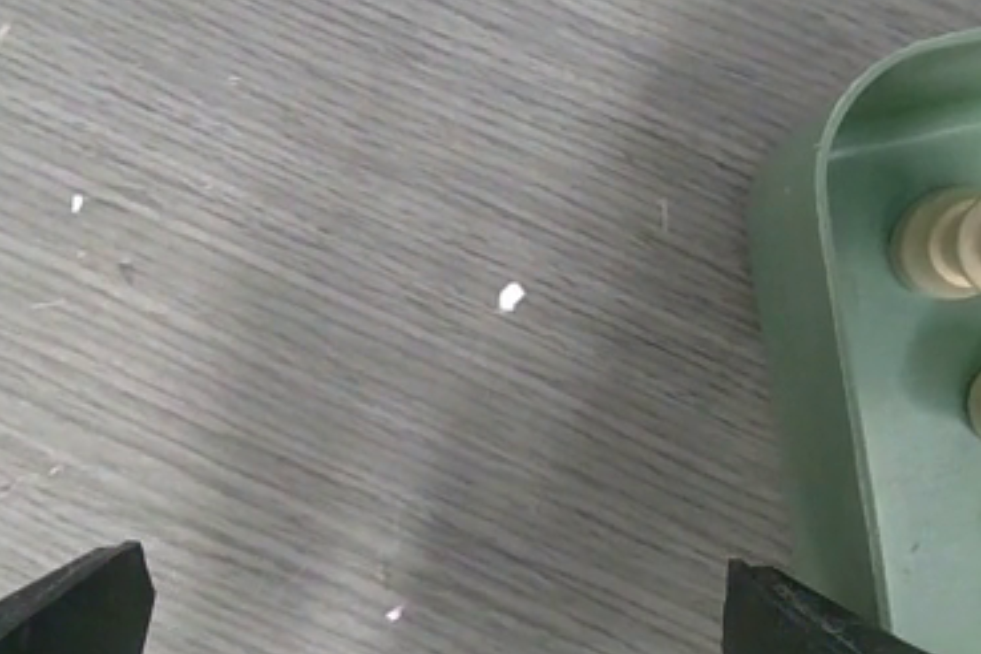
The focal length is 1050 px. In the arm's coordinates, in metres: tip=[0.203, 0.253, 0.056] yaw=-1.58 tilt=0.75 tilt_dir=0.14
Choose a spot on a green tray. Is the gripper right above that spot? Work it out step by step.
Green tray: pixel (913, 514)
Going straight down, the gripper lands at: (464, 530)
Gap right in the picture ≈ 0.079 m
Gap up in the picture ≈ 0.006 m
Picture right, in the arm's axes = (cos(yaw), sin(yaw)) = (cos(-1.58), sin(-1.58)) = (-0.009, -1.000)
Picture up, in the arm's axes = (-sin(yaw), cos(yaw)) = (1.000, -0.009)
Move = gap right × picture right + gap up × picture up = 0.079 × (-0.009, -1.000) + 0.006 × (1.000, -0.009) = (0.005, -0.079) m
Target = tip + move = (0.203, 0.253) + (0.005, -0.079) = (0.208, 0.174) m
Distance to move = √(0.005² + (-0.079)²) = 0.079 m
Lined up (within 0.02 m)? 0.079 ≥ 0.02, so no
